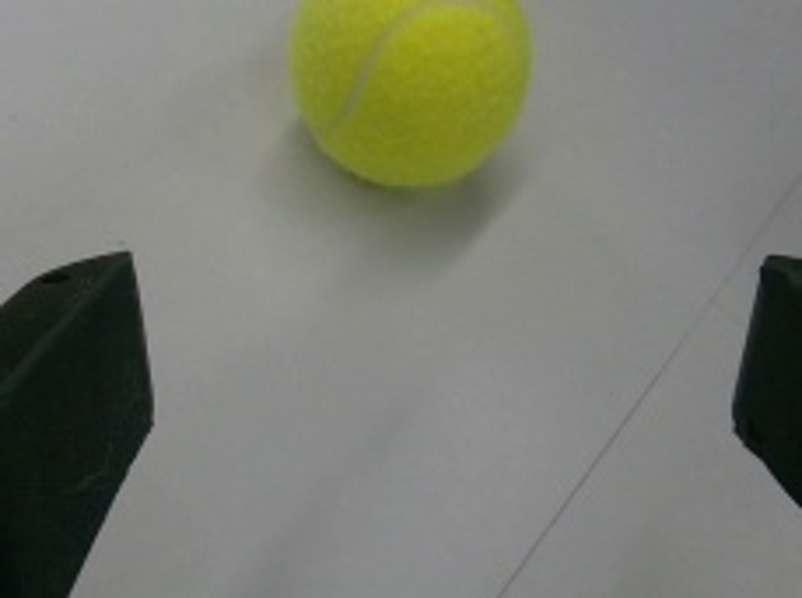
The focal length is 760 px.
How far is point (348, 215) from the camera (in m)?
0.224
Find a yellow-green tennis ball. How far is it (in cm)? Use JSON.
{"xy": [408, 29], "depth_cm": 18.3}
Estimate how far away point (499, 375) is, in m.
0.209
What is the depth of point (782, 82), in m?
0.299
